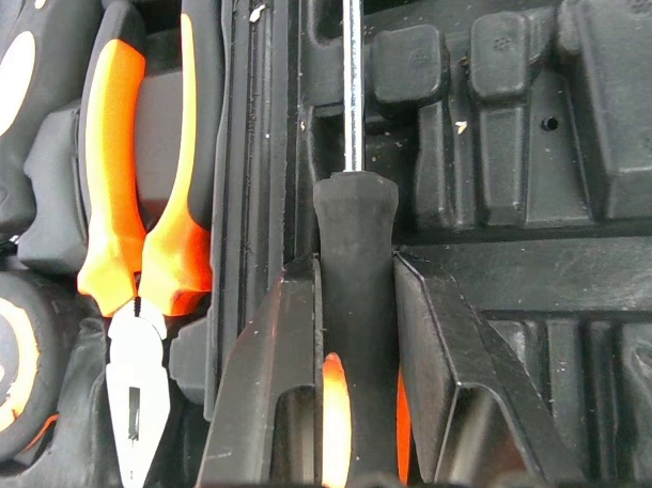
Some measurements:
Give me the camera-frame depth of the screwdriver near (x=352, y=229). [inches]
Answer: 3.4 inches.
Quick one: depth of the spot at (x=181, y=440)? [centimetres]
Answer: 11.4 centimetres.
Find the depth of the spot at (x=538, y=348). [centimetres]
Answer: 9.6 centimetres.
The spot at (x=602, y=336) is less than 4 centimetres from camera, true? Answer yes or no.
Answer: No.
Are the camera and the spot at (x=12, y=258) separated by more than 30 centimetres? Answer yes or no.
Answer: No.
